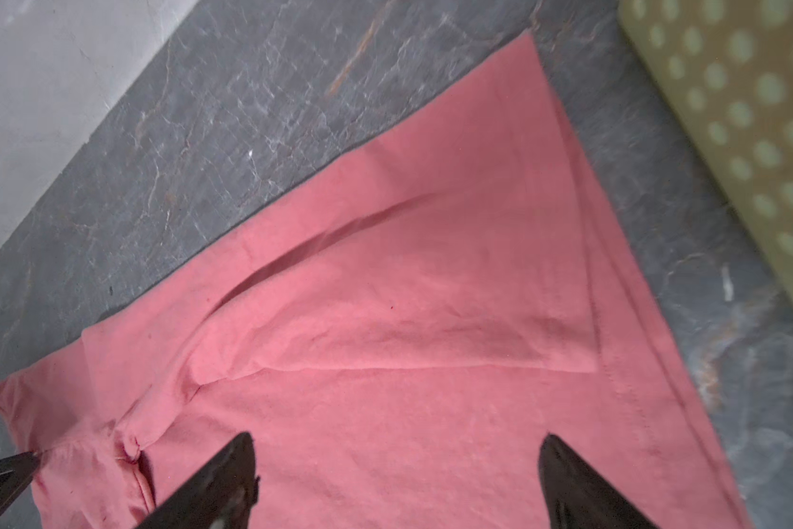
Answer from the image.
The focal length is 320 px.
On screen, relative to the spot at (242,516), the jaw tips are higher.
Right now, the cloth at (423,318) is 3.9 in from the gripper tips.
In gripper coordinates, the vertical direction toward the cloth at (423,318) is down.
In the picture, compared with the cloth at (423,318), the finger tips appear lower.
